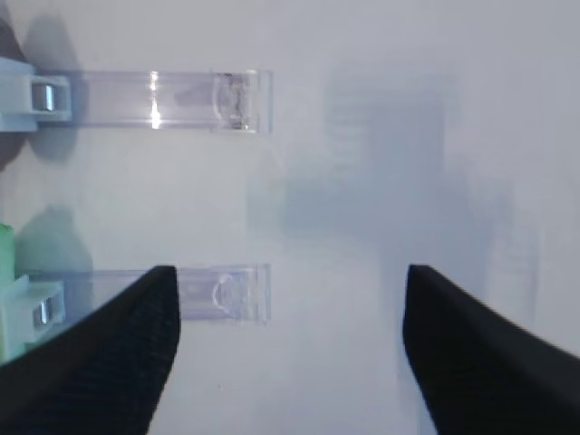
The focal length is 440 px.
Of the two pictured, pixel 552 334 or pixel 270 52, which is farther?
pixel 552 334

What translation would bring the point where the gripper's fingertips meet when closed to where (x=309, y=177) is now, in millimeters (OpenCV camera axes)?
(11, -42, 156)

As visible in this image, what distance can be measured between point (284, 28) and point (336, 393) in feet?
0.782

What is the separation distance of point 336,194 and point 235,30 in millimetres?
117

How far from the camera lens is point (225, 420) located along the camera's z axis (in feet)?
0.984

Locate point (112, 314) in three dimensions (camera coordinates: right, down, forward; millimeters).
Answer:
(-37, 23, 91)

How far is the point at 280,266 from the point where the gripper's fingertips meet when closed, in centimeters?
16.5

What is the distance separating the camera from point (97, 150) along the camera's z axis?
0.271 m

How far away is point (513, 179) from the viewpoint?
11.19 inches

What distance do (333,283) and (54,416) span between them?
237 mm

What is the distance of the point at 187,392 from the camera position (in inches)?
11.65

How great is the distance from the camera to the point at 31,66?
24.6 centimetres

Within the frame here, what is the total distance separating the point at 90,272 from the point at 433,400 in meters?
0.240

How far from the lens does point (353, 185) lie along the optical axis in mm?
281

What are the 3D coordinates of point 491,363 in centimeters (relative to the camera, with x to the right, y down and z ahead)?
(3.3, 2.7, 7.5)

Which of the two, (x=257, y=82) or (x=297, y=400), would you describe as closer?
(x=257, y=82)

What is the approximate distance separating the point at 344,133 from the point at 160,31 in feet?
0.411

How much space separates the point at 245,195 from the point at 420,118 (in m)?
0.119

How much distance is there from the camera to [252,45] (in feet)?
0.872

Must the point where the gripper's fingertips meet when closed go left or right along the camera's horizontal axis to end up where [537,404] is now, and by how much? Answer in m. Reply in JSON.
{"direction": "right", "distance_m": 0.034}

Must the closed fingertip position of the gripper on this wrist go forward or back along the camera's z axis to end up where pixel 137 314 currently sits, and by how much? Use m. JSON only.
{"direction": "back", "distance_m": 0.030}

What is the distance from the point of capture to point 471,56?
0.272 meters

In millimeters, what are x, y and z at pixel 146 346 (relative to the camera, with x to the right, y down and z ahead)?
(-32, 32, 98)

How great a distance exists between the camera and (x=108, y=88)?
266 mm
